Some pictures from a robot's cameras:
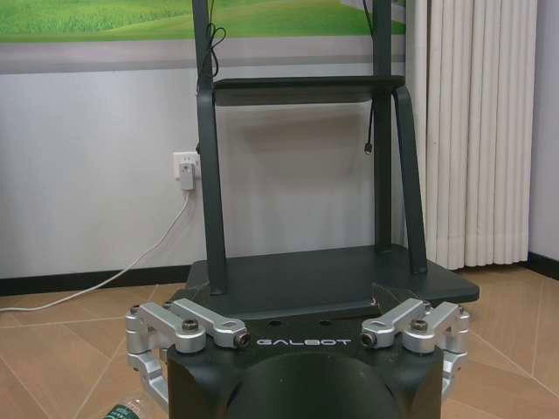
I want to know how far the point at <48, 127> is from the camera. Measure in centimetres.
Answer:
104.0cm.
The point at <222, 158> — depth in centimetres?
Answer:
110.2cm.
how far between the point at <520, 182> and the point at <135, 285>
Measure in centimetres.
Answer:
127.9cm.
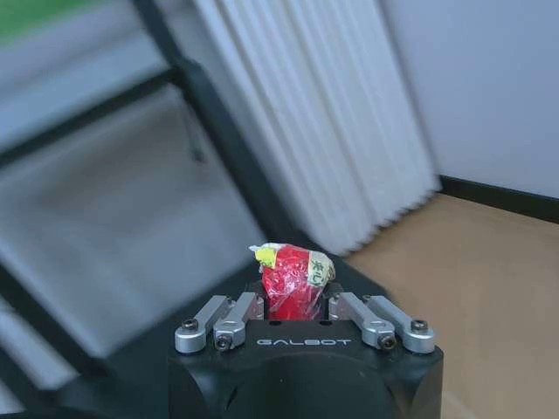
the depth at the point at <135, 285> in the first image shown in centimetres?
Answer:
113.9cm.
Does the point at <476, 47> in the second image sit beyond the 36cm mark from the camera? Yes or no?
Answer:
Yes.
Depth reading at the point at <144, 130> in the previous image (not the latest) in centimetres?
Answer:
107.0cm.
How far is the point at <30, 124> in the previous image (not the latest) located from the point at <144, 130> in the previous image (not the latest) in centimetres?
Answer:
34.0cm.
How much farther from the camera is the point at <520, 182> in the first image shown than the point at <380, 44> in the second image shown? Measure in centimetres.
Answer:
24.1cm.
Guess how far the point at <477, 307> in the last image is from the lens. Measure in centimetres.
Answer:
64.4cm.
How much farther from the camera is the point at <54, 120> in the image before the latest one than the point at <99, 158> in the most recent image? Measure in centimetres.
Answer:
26.6cm.
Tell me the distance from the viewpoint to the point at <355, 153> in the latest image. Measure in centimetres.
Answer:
86.3cm.
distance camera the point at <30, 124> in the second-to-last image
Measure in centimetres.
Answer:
103.3cm.
